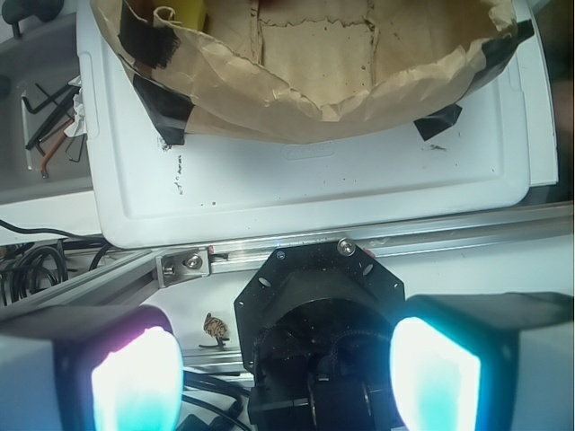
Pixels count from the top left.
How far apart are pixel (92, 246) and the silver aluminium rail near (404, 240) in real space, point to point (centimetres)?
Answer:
approximately 32.9 cm
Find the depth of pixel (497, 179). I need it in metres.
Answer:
approximately 0.272 m
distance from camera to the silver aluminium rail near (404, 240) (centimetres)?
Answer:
approximately 28.4 cm
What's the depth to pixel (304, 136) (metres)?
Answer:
approximately 0.171 m
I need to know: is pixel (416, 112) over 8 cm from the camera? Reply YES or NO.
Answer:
YES
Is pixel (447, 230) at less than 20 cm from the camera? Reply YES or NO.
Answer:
NO
